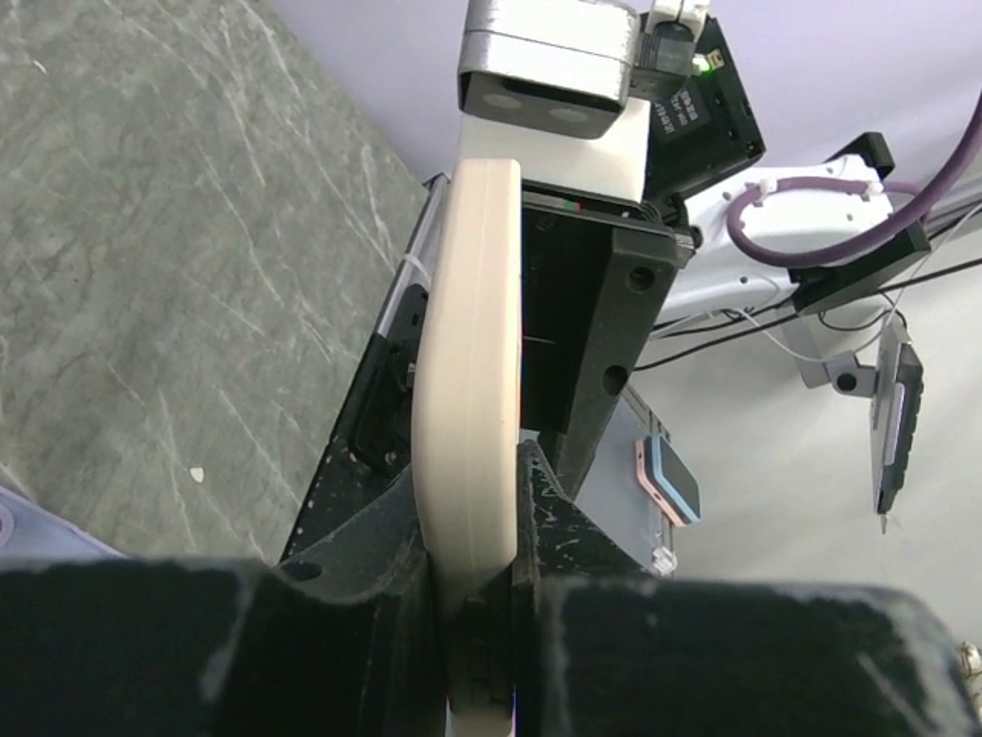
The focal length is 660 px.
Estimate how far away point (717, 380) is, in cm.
113.6
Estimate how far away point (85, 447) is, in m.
0.343
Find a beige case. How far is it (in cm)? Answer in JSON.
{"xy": [467, 367], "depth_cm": 8.1}
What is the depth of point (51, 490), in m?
0.324
